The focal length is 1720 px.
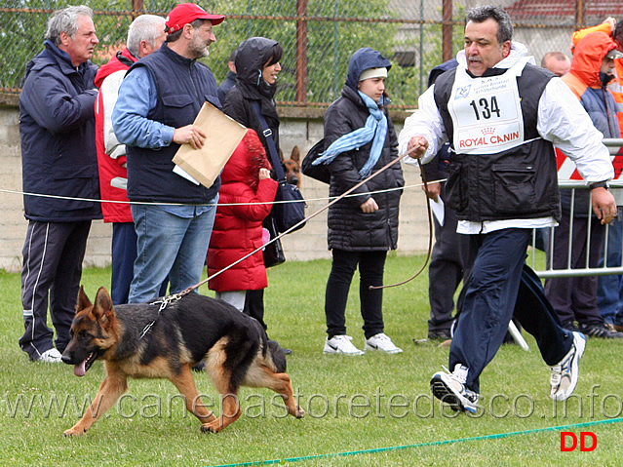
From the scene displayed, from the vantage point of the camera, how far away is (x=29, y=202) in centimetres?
1173

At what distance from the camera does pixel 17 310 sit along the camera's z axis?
621 inches

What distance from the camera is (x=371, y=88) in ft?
41.8

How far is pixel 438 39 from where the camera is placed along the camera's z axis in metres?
22.7

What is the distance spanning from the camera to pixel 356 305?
56.2ft

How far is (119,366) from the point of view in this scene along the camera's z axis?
329 inches

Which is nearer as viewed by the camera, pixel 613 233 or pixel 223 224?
pixel 223 224

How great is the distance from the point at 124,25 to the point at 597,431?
12789 mm

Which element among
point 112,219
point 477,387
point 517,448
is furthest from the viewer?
point 112,219

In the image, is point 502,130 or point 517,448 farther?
point 502,130

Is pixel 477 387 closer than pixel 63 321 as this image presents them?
Yes

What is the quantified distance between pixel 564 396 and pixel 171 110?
2925mm

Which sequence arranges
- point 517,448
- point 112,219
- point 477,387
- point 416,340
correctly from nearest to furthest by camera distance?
point 517,448, point 477,387, point 112,219, point 416,340

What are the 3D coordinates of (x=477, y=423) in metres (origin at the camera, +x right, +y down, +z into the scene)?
(0.86, 0.98, 8.90)

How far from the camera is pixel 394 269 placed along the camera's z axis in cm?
2137

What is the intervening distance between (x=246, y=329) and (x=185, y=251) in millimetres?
2188

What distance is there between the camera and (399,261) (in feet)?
74.6

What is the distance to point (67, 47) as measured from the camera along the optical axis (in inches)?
459

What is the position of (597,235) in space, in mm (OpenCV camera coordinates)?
(2383, 16, 14388)

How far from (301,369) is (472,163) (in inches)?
99.8

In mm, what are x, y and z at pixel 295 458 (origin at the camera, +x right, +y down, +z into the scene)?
(-69, 995, 7623)

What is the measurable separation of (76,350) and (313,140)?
578 inches

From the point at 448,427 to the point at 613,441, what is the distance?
93 centimetres
